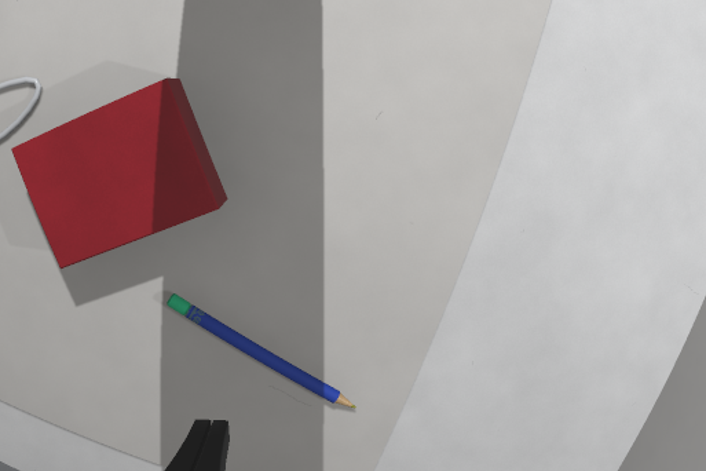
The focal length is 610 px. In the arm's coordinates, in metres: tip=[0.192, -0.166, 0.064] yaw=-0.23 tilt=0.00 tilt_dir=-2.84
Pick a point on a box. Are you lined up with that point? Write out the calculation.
Box: pixel (120, 172)
Spot straight below the gripper: (254, 296)
Error right in the picture ≈ -0.057 m
Error up in the picture ≈ 0.067 m
Picture right, in the arm's axes = (cos(yaw), sin(yaw)) = (cos(-0.23), sin(-0.23)) = (0.974, -0.228)
Picture up, in the arm's axes = (-sin(yaw), cos(yaw)) = (0.228, 0.974)
Move = error right · picture right + error up · picture up = -0.057 · (0.974, -0.228) + 0.067 · (0.228, 0.974) = (-0.040, 0.078) m
New position = tip + move = (0.192, -0.166) + (-0.040, 0.078) = (0.152, -0.088) m
Length of the move = √((-0.040)² + 0.078²) = 0.088 m
Lined up (within 0.02 m)? 0.088 ≥ 0.02, so no
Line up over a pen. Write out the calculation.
Pen: pixel (256, 351)
Spot straight below the gripper: (254, 296)
Error right in the picture ≈ 0.000 m
Error up in the picture ≈ -0.027 m
Picture right, in the arm's axes = (cos(yaw), sin(yaw)) = (cos(-0.23), sin(-0.23)) = (0.974, -0.228)
Picture up, in the arm's axes = (-sin(yaw), cos(yaw)) = (0.228, 0.974)
Move = error right · picture right + error up · picture up = 0.000 · (0.974, -0.228) + (-0.027) · (0.228, 0.974) = (-0.006, -0.026) m
New position = tip + move = (0.192, -0.166) + (-0.006, -0.026) = (0.186, -0.192) m
Length of the move = √((-0.006)² + (-0.026)²) = 0.027 m
Already lined up (within 0.02 m)? 0.027 ≥ 0.02, so no
